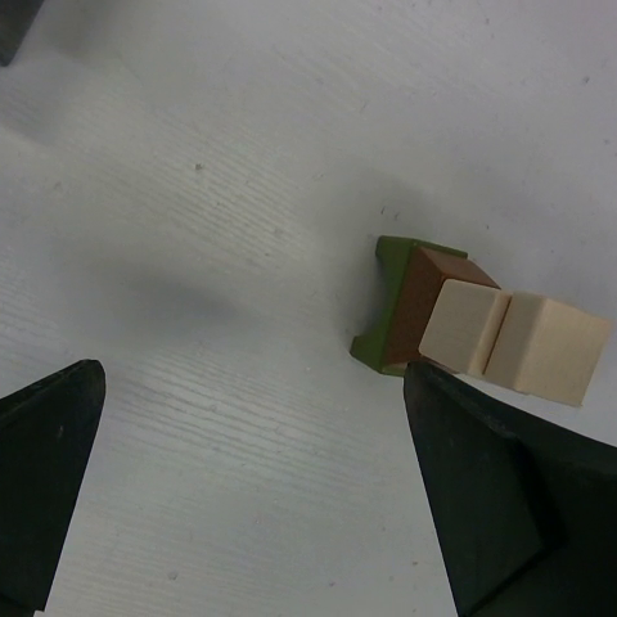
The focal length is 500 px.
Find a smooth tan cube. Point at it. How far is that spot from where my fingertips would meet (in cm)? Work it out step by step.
Where the fingertips would meet: pixel (248, 395), depth ≈ 14.8 cm
Smooth tan cube: pixel (549, 343), depth ≈ 15.2 cm
Ahead = object depth − fingertip depth = 15.2 − 14.8 = 0.4 cm
Right of the fingertips ≈ 9.2 cm
Down from the fingertips ≈ -1.5 cm
Straight-line distance = √(ahead² + right² + down²) = √(0.4² + 9.2² + (-1.5)²) = 9.3 cm
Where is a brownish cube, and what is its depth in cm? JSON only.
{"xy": [432, 269], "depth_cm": 19.4}
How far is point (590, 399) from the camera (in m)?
0.298
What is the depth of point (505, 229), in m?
0.257
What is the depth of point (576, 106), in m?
0.255
